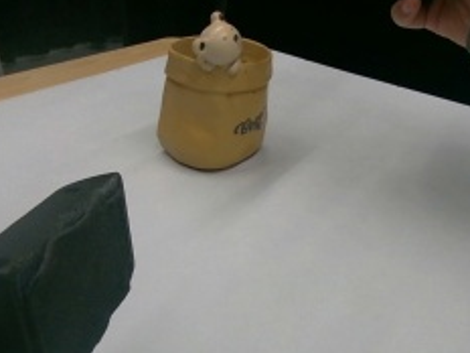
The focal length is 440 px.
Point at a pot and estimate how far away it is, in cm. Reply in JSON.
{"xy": [215, 106], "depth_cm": 29.9}
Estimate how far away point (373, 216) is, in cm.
30.6
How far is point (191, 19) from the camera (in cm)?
121.8
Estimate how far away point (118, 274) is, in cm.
8.6
